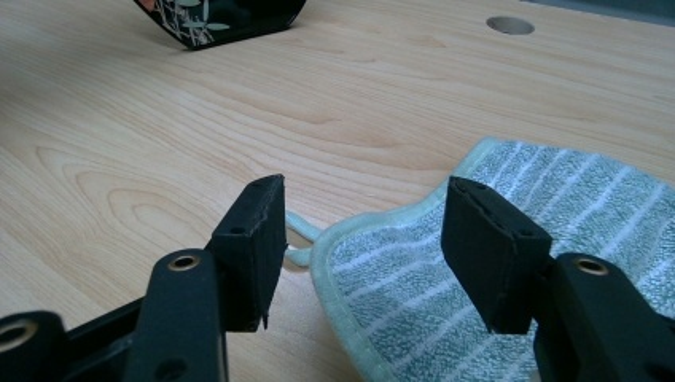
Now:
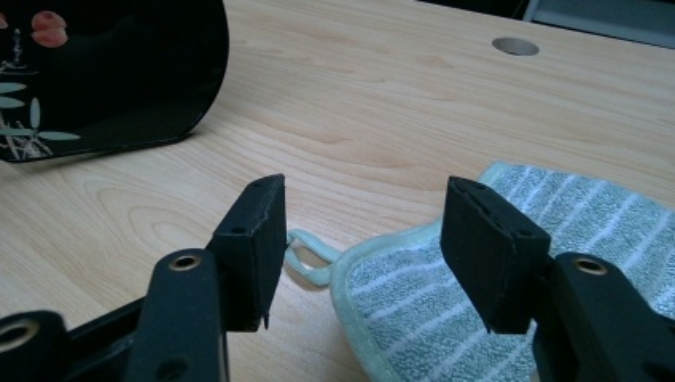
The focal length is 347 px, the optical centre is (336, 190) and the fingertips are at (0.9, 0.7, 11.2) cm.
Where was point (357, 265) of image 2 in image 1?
[339, 242]
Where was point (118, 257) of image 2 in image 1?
[96, 240]
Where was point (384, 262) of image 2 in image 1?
[368, 239]
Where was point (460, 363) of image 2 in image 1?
[444, 341]
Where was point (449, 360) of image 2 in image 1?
[433, 337]
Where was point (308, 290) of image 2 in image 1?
[291, 271]
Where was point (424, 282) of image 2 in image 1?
[409, 260]
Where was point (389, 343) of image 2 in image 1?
[370, 320]
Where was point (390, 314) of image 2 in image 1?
[373, 291]
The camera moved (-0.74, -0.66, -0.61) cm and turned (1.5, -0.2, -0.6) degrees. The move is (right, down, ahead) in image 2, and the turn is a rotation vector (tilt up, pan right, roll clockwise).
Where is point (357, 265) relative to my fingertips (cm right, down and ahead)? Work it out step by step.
Match in image 1: (339, 242)
Lens distortion: small
Corrected for the turn = (339, 242) rotated by (-1.5, 0.2, 0.6) degrees = (340, 251)
Shift in x = 340 - 357 = -17 px
Pixels from centre = 340 - 336 = 4 px
Depth = (focal length * move right - pixels from centre * move ahead) / shift = (347 * (-0.74) - 4 * (-0.61)) / (-17) = (-256.78 - (-2.44)) / (-17) = -254.34 / (-17) = 15.0 cm
Right of the camera = (x - centre x) * depth / focal length = (357 - 336) * 15.0 / 347 = 0.9 cm
Down from the camera = (y - centre y) * depth / focal length = (265 - 190) * 15.0 / 347 = 3.2 cm
Offset = (right, down, depth) - fingertips = (0.9, 3.2, 15.0) - (0.9, 0.7, 11.2) = (0.0, 2.5, 3.8) cm
If I closed now, would that point be between the fingertips? no
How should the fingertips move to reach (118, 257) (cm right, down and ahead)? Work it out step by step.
Match in image 1: (96, 240)
Lens distortion: small
Corrected for the turn = (96, 240) rotated by (-1.5, 0.2, 0.6) degrees = (96, 247)
Shift in x = 96 - 118 = -22 px
Pixels from centre = 96 - 336 = -240 px
Depth = (focal length * move right - pixels from centre * move ahead) / shift = (347 * (-0.74) - (-240) * (-0.61)) / (-22) = (-256.78 - 146.4) / (-22) = -403.18 / (-22) = 18.3 cm
Right of the camera = (x - centre x) * depth / focal length = (118 - 336) * 18.3 / 347 = -11.5 cm
Down from the camera = (y - centre y) * depth / focal length = (257 - 190) * 18.3 / 347 = 3.5 cm
Offset = (right, down, depth) - fingertips = (-11.5, 3.5, 18.3) - (0.9, 0.7, 11.2) = (-12.4, 2.8, 7.1) cm
If I closed now, would that point be between the fingertips? no
